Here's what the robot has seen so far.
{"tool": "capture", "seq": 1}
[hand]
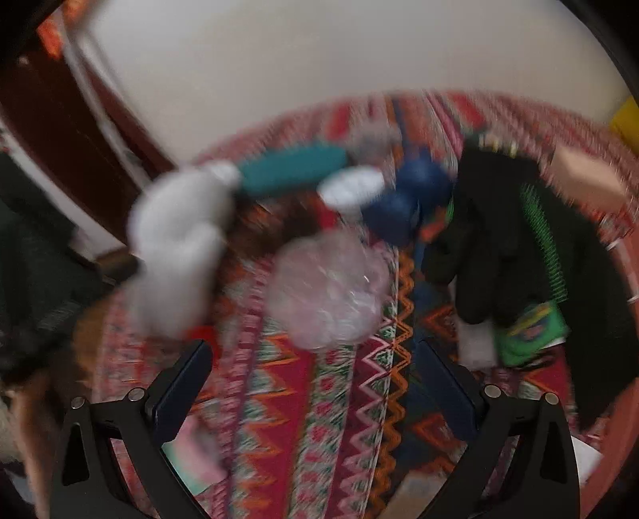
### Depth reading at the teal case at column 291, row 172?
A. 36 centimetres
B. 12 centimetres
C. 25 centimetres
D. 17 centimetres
C.

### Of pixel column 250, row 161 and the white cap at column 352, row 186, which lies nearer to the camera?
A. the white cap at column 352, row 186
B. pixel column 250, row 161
A.

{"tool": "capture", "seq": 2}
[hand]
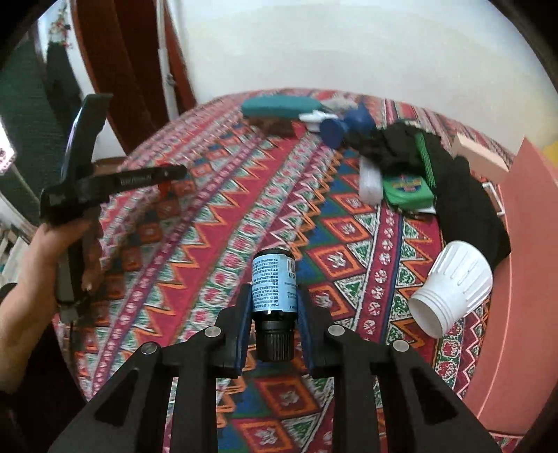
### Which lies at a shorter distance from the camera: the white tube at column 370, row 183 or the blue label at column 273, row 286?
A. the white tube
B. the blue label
B.

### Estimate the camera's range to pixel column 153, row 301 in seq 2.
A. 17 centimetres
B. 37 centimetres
A.

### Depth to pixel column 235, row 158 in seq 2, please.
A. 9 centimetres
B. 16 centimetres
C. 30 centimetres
C.

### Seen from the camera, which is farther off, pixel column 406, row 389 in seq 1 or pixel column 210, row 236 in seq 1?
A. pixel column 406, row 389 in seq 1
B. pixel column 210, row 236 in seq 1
B.

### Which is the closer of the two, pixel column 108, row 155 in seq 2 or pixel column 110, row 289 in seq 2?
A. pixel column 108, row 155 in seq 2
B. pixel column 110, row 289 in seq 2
B.

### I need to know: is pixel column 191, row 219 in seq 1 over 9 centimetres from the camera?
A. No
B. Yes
B.

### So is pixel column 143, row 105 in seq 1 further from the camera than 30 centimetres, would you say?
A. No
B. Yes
B.

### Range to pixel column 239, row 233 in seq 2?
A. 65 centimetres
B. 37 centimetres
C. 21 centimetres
C.

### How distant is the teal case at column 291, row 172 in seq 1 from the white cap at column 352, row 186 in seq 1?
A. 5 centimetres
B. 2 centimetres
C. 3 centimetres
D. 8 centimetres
D.

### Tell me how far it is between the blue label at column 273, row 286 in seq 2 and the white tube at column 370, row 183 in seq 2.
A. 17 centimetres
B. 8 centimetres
A.

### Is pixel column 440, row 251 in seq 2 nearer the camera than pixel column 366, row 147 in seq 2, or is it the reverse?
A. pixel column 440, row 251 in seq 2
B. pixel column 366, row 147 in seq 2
A.

